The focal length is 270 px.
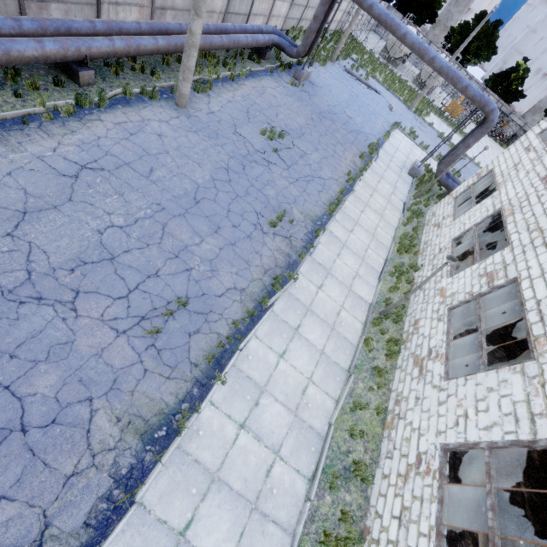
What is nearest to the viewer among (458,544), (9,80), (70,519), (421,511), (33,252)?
(70,519)

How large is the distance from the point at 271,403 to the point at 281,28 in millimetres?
28824

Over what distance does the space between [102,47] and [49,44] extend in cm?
166

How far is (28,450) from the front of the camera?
4551 mm

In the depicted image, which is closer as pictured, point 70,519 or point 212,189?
point 70,519

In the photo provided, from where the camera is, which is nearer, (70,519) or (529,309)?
(70,519)

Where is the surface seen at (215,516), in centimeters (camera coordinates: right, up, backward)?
(-109, -460, -517)

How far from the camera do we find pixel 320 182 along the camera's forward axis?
1320 centimetres

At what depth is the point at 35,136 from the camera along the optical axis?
25.1 feet

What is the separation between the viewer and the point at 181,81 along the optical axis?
1054 centimetres

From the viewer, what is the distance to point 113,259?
682 centimetres

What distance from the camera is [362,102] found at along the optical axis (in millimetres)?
22984

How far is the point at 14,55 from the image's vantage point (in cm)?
736

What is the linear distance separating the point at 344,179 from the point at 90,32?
38.3 feet

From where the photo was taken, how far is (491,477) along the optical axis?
16.1 feet

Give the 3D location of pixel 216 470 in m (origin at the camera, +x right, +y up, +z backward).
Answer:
(-1.15, -3.99, -5.54)

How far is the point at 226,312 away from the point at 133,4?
1454cm

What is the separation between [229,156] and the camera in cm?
1106

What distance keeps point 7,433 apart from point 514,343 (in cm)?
1755

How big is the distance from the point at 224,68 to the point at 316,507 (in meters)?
18.9

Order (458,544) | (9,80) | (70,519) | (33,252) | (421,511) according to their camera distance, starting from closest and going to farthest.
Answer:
(70,519) < (421,511) < (33,252) < (458,544) < (9,80)

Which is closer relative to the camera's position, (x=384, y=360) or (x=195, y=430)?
(x=195, y=430)

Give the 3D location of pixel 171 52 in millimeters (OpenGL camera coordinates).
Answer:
(-4312, 9328, -11547)
